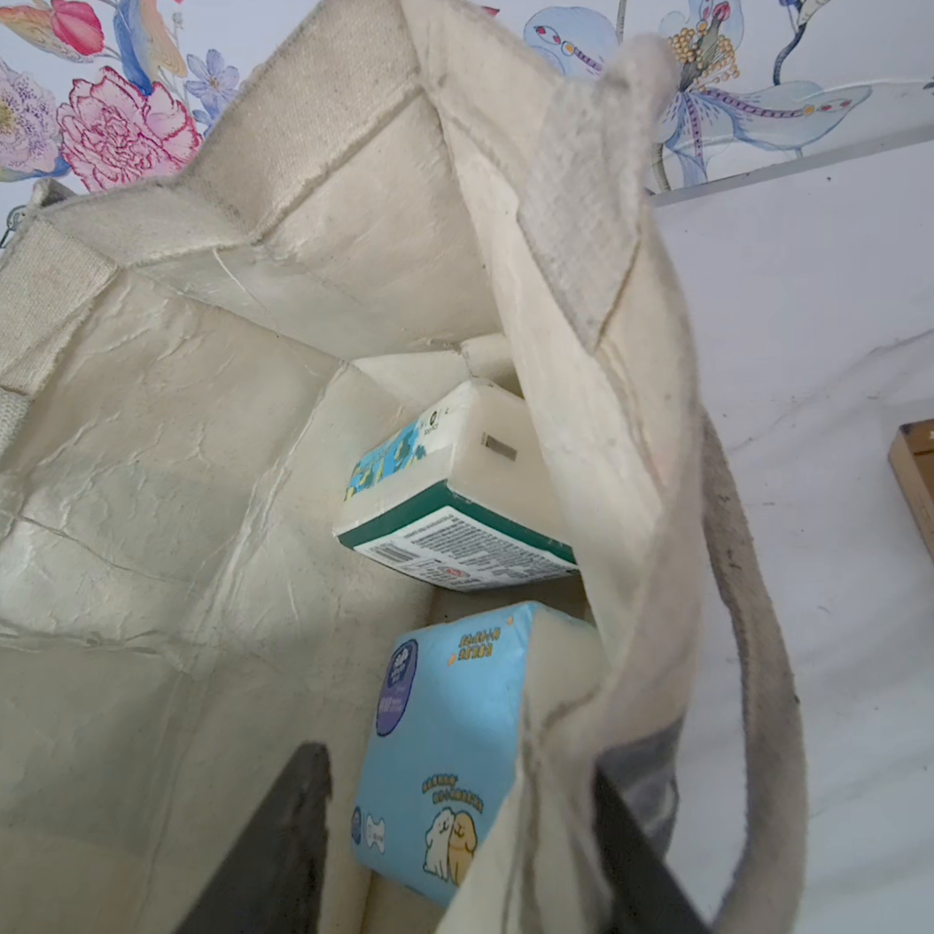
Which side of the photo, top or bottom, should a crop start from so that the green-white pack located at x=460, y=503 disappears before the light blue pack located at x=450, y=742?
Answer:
Top
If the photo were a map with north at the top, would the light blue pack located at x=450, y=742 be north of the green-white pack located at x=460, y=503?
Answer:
No
